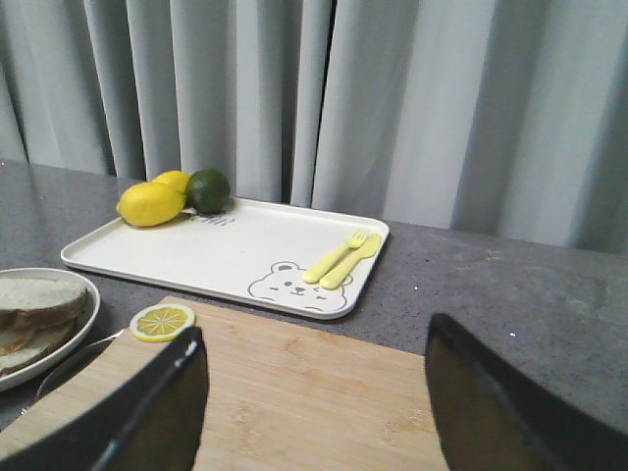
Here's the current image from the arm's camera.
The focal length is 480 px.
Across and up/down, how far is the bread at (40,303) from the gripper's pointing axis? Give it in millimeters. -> left: 246 millimeters and down: 148 millimeters
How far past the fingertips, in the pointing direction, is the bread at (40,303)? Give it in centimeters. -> approximately 28.2 centimeters
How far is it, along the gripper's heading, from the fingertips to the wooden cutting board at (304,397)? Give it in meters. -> approximately 0.213 meters
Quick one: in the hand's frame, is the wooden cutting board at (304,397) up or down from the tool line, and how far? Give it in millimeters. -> down: 192 millimeters
